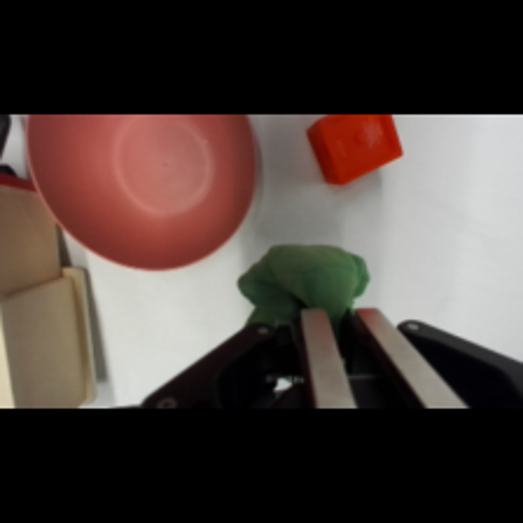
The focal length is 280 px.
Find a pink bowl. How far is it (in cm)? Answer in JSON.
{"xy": [138, 192], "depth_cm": 27.8}
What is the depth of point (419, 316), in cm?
33.6
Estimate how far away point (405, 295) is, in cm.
32.8
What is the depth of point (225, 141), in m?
0.251
